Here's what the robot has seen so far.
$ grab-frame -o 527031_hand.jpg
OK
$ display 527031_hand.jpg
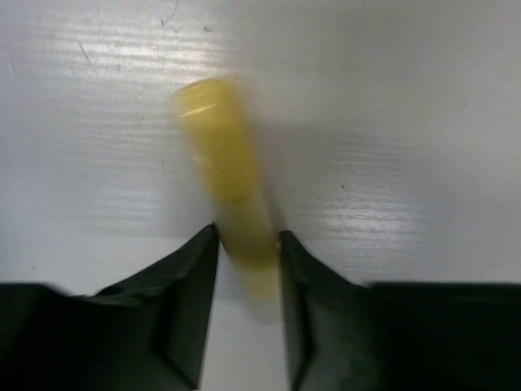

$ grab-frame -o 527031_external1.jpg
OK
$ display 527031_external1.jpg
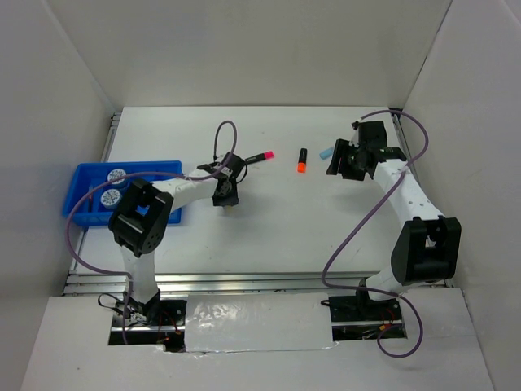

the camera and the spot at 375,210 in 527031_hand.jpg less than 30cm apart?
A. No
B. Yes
B
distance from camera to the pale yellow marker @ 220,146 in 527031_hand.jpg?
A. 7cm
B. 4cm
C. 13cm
C
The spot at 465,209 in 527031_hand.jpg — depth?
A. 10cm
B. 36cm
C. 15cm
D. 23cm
C
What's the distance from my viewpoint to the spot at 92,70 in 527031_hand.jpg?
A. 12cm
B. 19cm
A
